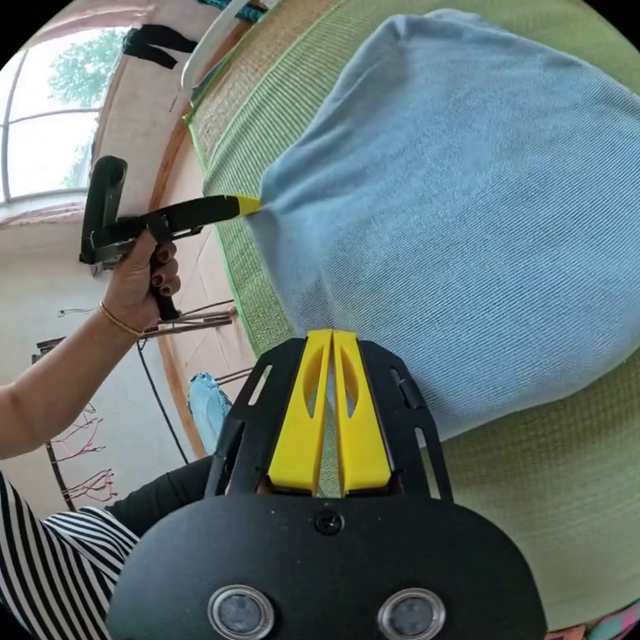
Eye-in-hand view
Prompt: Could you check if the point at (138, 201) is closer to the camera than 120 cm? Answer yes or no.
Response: No

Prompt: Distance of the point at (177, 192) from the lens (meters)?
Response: Estimated at 2.208 m.

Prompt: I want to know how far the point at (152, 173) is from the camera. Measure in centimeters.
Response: Depth: 229.0 cm.

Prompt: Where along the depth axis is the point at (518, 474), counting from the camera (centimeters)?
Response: Depth: 10.9 cm.

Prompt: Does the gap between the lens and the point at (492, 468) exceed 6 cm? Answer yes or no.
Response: Yes

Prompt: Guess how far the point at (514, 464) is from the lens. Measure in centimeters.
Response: Estimated at 11.2 cm.

